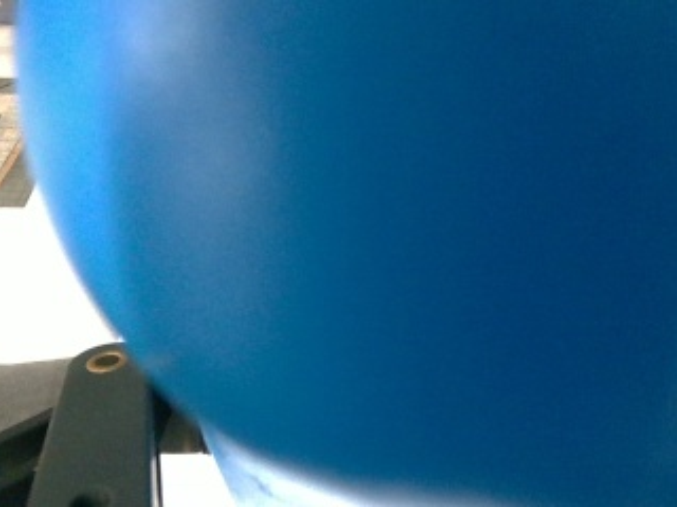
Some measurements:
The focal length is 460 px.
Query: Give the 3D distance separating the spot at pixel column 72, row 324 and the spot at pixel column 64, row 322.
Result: The estimated distance from the spot at pixel column 64, row 322 to the spot at pixel column 72, row 324 is 22 millimeters.
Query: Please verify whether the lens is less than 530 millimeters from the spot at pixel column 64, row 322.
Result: no
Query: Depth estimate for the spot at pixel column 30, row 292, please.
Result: The spot at pixel column 30, row 292 lies at roughly 1062 millimeters from the camera.
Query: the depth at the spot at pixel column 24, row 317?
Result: The depth of the spot at pixel column 24, row 317 is 1021 millimeters.
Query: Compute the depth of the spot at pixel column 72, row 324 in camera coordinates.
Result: From the lens, the spot at pixel column 72, row 324 is about 1020 millimeters away.
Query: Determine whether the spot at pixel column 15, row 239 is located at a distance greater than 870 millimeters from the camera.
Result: yes
